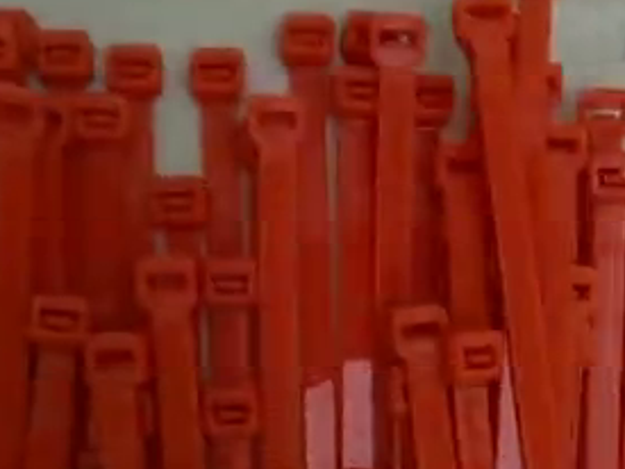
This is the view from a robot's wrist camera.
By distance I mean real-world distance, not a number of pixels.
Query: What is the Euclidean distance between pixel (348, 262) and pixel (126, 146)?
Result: 1.6 inches
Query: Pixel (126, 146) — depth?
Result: 5.8 inches
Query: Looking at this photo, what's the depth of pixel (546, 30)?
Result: 6.0 inches
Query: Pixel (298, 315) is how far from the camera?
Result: 5.7 inches
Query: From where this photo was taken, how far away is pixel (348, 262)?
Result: 5.8 inches
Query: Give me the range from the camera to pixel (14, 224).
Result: 5.3 inches
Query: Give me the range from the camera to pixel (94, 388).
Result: 5.2 inches
